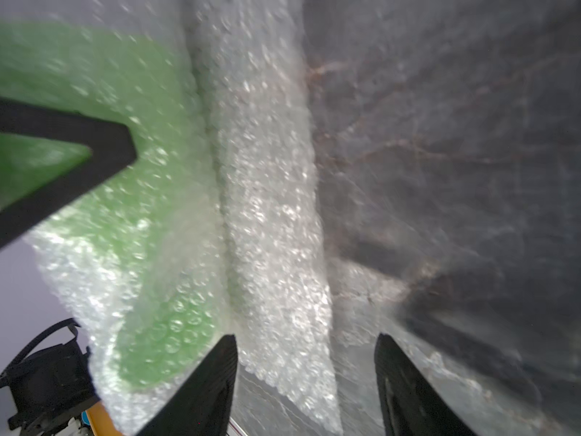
the bubble wrap @ column 273, row 227 lateral position vs fingertips - left 2 cm
axial distance tip to the bubble wrap @ column 273, row 227 - 6 cm
the bubble wrap @ column 273, row 227 vertical offset from gripper line, end-effector frame - up 2 cm
